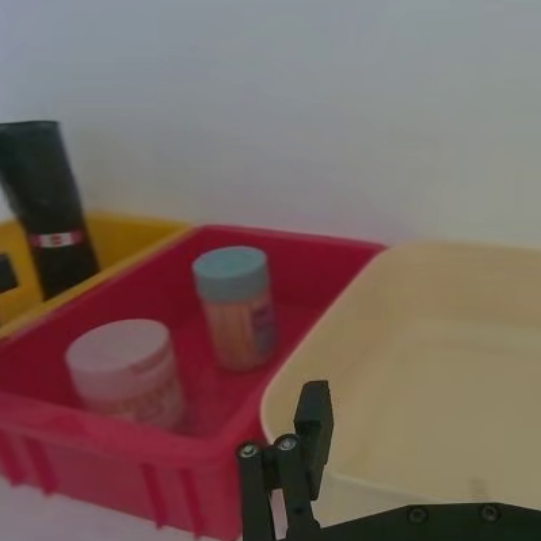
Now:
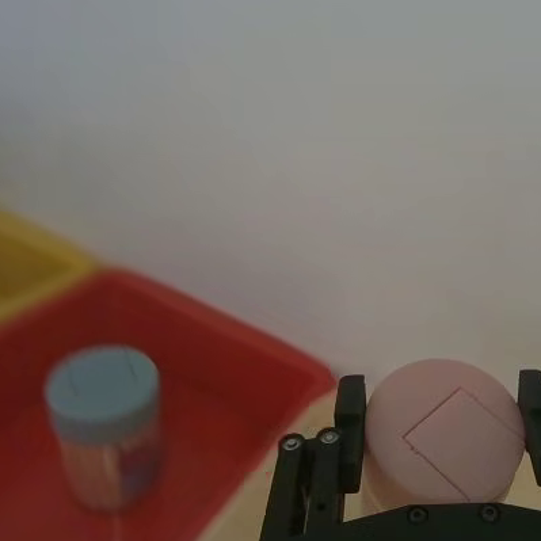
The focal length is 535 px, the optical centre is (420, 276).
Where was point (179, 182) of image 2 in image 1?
[242, 140]
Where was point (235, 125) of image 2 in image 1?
[275, 82]
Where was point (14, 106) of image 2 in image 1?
[112, 126]
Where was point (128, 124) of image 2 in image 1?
[198, 109]
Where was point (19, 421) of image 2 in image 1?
[166, 334]
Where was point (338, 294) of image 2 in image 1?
[373, 186]
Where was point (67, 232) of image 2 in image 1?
[162, 214]
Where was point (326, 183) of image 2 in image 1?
[346, 101]
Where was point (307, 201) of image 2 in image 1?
[336, 120]
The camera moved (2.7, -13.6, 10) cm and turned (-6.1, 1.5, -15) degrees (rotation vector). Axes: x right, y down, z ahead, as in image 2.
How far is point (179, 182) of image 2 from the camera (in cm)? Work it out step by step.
In image 1: (242, 140)
Lens distortion: small
Corrected for the turn = (242, 140) rotated by (6.1, -1.5, 15) degrees = (270, 31)
Disparity in y = 31 − 182 = -151 px
Pixels from centre = 31 − 276 = -245 px
Depth = (focal length × move down − pixels from centre × move ahead) / disparity = (535 × (-13.6) − (-245) × 10) / (-151) = (-7276 − (-2450)) / (-151) = -4826 / (-151) = 32.0 cm
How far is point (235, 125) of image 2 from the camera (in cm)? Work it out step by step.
In image 1: (275, 82)
Lens distortion: small
Corrected for the turn = (275, 82) rotated by (6.1, -1.5, 15) degrees = (319, -22)
Disparity in y = -22 − 125 = -147 px
Pixels from centre = -22 − 276 = -298 px
Depth = (focal length × move down − pixels from centre × move ahead) / disparity = (535 × (-13.6) − (-298) × 10) / (-147) = (-7276 − (-2980)) / (-147) = -4296 / (-147) = 29.2 cm
